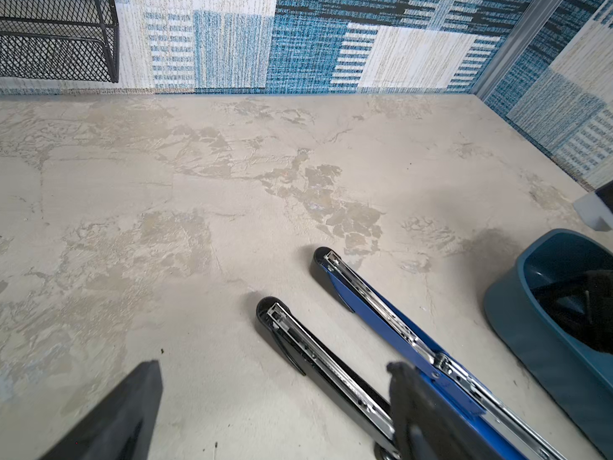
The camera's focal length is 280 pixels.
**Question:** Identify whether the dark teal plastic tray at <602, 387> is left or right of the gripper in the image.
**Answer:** right

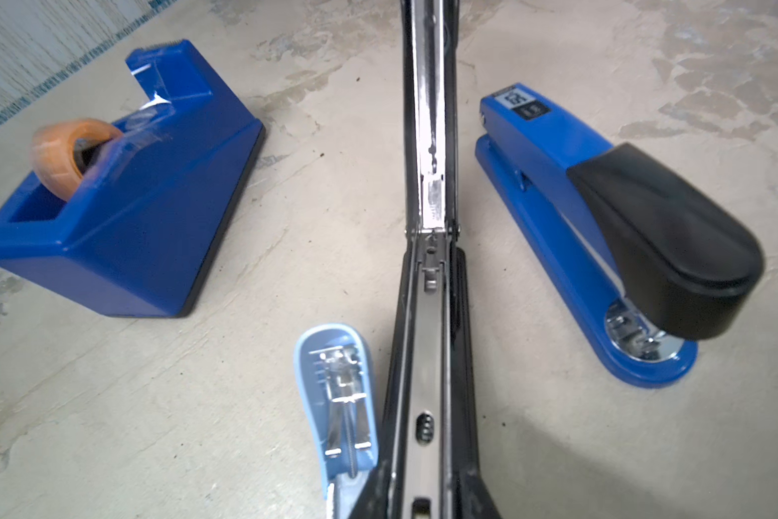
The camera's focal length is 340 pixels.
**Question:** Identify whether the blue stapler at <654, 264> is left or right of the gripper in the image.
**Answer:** right

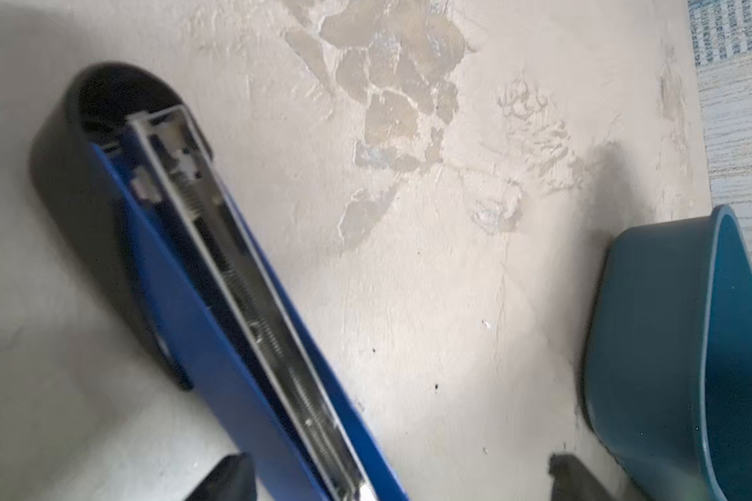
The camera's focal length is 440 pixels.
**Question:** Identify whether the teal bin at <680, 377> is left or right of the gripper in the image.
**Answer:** right

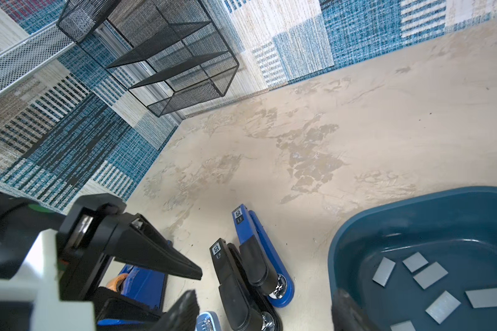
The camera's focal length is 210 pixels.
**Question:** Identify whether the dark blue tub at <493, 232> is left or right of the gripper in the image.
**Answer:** right

